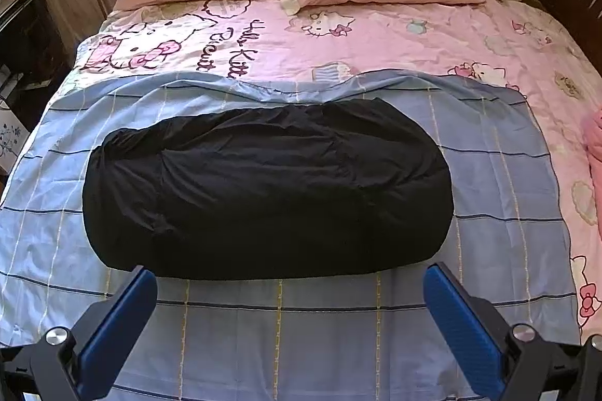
Q: the black garment near (x=330, y=188) how wide
Roughly is fine.
A: 26 centimetres.
Q: The light blue bedsheet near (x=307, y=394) — depth? Roughly is fine.
A: 39 centimetres.
